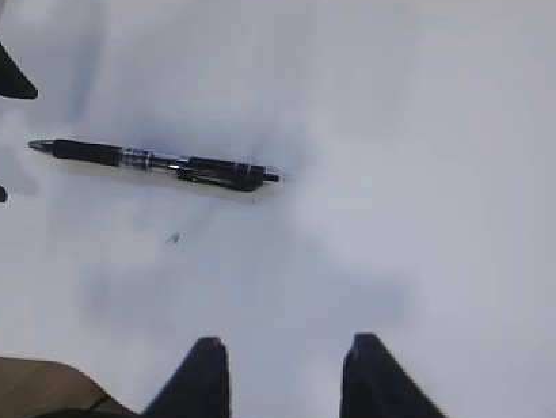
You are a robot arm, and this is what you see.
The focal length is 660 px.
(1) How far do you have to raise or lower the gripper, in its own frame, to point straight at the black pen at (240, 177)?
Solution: You'd move 6.2 cm down.
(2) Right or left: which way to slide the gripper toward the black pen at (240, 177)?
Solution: Easy: left.
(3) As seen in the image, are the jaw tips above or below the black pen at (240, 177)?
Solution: The jaw tips appear below the black pen at (240, 177) in the image.
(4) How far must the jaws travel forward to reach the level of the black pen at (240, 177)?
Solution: I'd say 24.9 cm.
